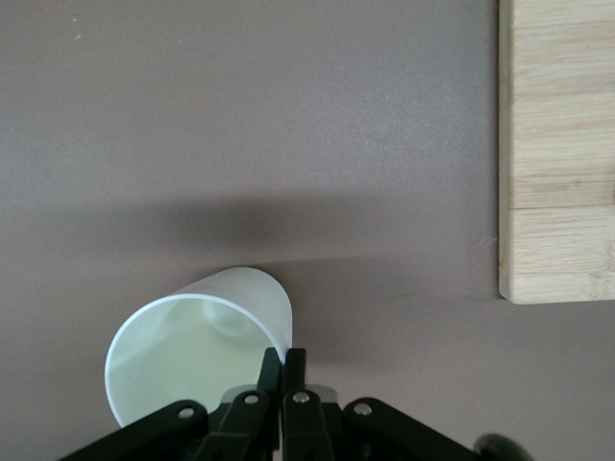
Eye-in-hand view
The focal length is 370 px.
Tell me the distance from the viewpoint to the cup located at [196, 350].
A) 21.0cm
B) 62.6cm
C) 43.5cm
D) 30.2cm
A
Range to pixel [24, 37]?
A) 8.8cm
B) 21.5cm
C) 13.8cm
B
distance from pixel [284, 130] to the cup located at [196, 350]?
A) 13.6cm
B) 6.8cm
A
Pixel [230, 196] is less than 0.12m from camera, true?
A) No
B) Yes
A
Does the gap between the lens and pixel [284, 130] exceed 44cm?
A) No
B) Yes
A
